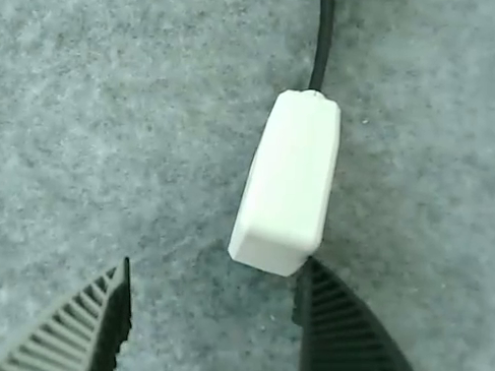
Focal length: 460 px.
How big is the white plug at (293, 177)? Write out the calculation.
True size ≈ 5.6 cm
Opposite edges: (267, 270), (317, 92)
Size in pixels = √((317 - 267)² + (270 - 92)²) = 185 px
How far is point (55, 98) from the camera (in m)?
0.160
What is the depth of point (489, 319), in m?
0.155
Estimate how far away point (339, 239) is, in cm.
15.7
